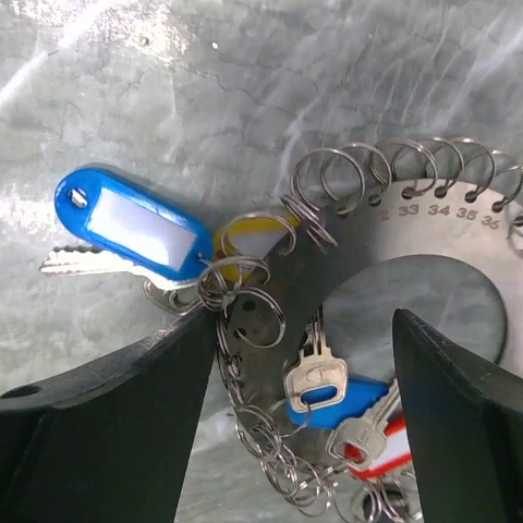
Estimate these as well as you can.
If the red key at [397, 454] is struck on the side facing toward the yellow tag at [253, 236], which way does it get knocked from the camera's view, right or left?
Answer:
right
If a finger tracing straight across the picture must touch the yellow tag at [253, 236] before the red key at [397, 454], does it start from the right or left?
Answer:
left
